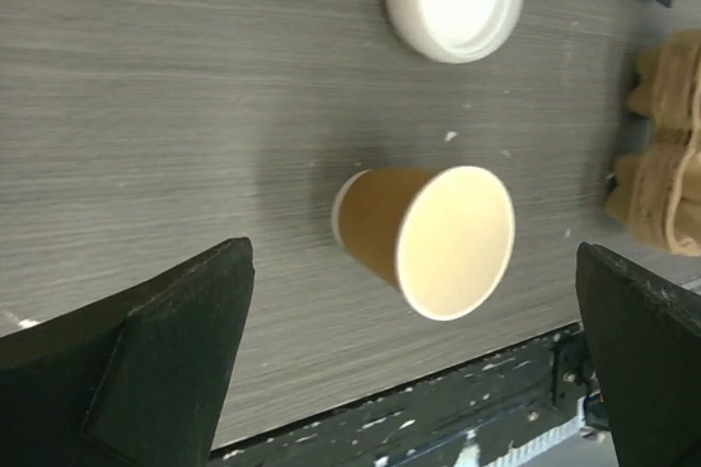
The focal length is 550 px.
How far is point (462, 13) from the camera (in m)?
0.354
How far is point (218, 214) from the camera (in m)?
0.313
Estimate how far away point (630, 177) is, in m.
0.538
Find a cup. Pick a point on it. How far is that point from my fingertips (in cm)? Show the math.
Where the fingertips would meet: at (413, 252), depth ≈ 14.9 cm
Cup: at (424, 222), depth ≈ 28.8 cm
Ahead = object depth - fingertip depth = 28.8 - 14.9 = 13.9 cm
Right of the fingertips ≈ 0.4 cm
Down from the fingertips ≈ 0.1 cm
Distance = √(ahead² + right² + down²) = √(13.9² + 0.4² + 0.1²) = 13.9 cm
